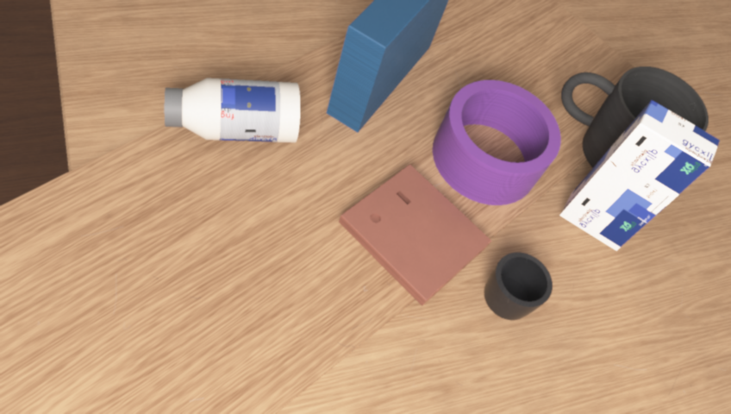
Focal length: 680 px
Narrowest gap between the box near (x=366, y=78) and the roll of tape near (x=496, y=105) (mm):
54 millimetres
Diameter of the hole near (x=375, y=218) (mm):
8 millimetres
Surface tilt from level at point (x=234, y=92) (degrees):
5°
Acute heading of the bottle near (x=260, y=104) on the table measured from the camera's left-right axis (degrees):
7°
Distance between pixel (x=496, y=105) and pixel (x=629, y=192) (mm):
137 millimetres
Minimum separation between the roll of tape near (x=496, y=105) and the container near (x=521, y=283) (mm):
60 millimetres
